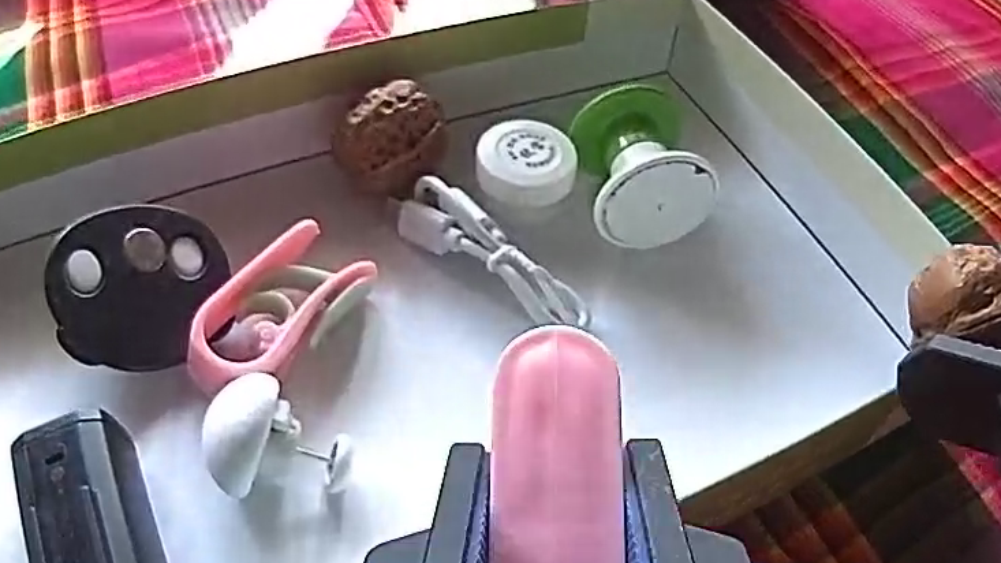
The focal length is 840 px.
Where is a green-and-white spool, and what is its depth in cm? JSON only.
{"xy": [643, 171], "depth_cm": 20.6}
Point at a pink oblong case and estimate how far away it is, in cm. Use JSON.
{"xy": [555, 493], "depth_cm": 10.5}
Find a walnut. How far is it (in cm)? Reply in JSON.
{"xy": [975, 291], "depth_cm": 13.4}
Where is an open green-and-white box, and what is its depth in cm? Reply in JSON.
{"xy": [828, 141], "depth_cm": 22.5}
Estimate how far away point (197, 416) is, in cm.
17.9
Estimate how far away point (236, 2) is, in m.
0.29
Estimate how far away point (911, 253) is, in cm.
20.7
